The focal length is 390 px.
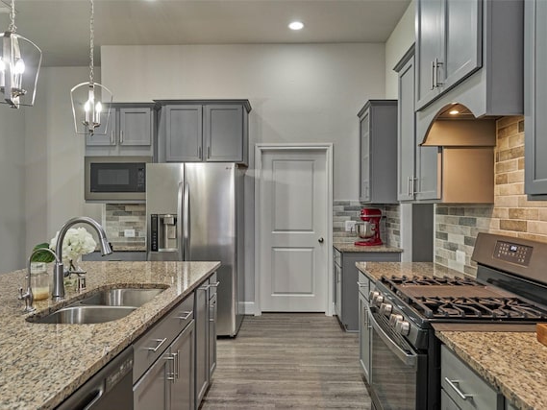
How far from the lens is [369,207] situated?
4657 mm

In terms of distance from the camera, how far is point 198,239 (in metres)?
3.99

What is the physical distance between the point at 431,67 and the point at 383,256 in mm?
2374

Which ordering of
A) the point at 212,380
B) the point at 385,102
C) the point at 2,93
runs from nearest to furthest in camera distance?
the point at 2,93, the point at 212,380, the point at 385,102

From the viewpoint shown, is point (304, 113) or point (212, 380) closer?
point (212, 380)

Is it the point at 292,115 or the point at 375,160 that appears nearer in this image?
the point at 375,160

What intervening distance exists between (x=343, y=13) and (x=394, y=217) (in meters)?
2.20

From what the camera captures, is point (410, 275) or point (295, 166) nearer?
point (410, 275)

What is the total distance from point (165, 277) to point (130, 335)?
1.06 m

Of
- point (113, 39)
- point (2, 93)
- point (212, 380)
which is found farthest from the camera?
point (113, 39)

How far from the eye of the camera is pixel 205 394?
8.99 ft

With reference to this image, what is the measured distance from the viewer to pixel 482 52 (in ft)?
4.77

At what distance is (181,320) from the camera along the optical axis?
6.62 ft

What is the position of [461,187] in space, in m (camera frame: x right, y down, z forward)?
(1.06, -0.10, 2.19)

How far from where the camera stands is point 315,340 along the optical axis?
12.8 ft

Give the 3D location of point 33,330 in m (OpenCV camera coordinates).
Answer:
(-0.83, 0.43, 1.36)

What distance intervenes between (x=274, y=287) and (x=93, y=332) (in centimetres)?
370

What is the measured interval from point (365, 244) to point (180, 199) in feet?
6.70

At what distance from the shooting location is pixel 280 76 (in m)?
4.87

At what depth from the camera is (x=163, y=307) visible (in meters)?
1.67

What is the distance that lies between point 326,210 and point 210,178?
1.63 meters

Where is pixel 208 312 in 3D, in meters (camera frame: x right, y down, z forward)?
(-0.45, 0.74, 2.68)

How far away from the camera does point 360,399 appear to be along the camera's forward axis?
8.88 ft
